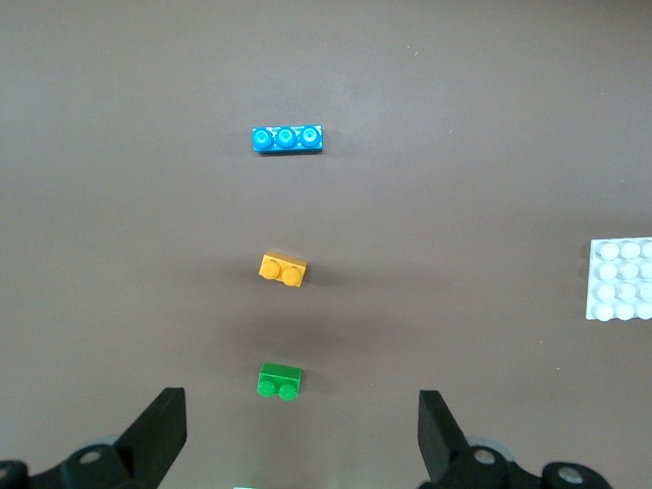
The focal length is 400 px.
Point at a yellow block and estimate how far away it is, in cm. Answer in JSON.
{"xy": [279, 267], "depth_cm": 56.1}
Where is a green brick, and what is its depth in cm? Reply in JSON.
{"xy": [277, 379], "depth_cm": 59.5}
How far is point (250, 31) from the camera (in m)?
0.544
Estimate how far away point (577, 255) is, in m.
0.603
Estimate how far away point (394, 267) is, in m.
0.604
